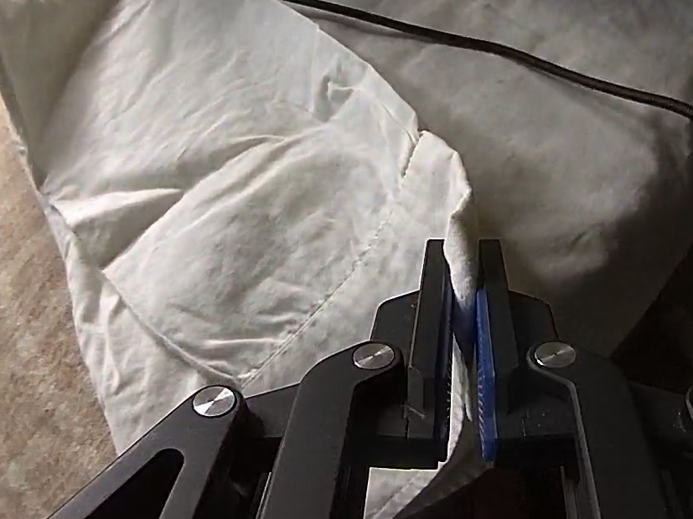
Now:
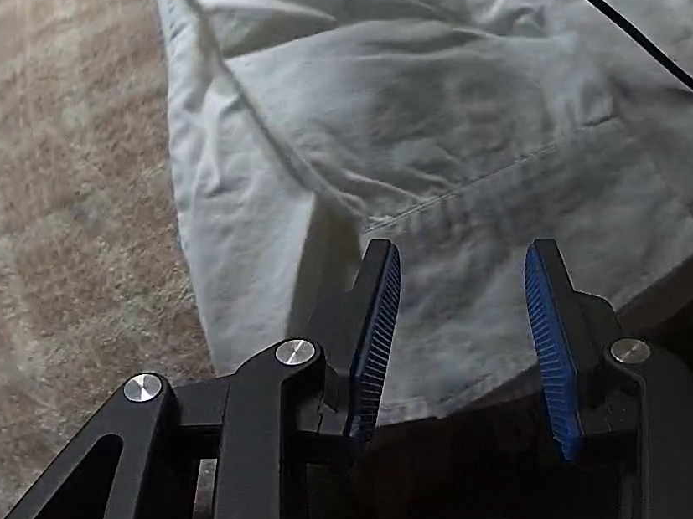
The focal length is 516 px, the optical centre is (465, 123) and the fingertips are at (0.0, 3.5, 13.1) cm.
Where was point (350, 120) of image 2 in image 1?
[195, 292]
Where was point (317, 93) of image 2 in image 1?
[163, 278]
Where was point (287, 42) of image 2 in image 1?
[143, 232]
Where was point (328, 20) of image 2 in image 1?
[170, 194]
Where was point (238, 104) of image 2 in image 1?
[120, 304]
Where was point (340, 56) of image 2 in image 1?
[178, 230]
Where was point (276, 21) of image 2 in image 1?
[128, 216]
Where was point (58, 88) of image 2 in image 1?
[7, 327]
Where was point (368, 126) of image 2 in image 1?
[210, 291]
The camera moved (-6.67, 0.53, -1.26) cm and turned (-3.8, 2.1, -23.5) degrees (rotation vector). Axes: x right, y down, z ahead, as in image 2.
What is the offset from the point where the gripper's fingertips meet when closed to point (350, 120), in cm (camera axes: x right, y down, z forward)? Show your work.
Match in image 1: (195, 292)
Lens distortion: too large to triangulate
Estimated depth ≈ 15.6 cm
Right of the camera = (x − centre x) × depth ÷ focal length = (350 − 465) × 15.6 ÷ 516 = -3.5 cm
Down from the camera = (y − centre y) × depth ÷ focal length = (120 − 123) × 15.6 ÷ 516 = -0.1 cm
From the fingertips = (right, down, depth) − fingertips = (-3.5, -0.1, 15.6) − (0.0, 3.5, 13.1) = (-3.5, -3.6, 2.5) cm
Between the fingers? no
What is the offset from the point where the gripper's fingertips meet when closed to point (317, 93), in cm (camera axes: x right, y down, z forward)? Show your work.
Match in image 1: (163, 278)
Lens distortion: too large to triangulate
Estimated depth ≈ 15.7 cm
Right of the camera = (x − centre x) × depth ÷ focal length = (317 − 465) × 15.7 ÷ 516 = -4.5 cm
Down from the camera = (y − centre y) × depth ÷ focal length = (93 − 123) × 15.7 ÷ 516 = -0.9 cm
From the fingertips = (right, down, depth) − fingertips = (-4.5, -0.9, 15.7) − (0.0, 3.5, 13.1) = (-4.5, -4.4, 2.6) cm
Between the fingers? no
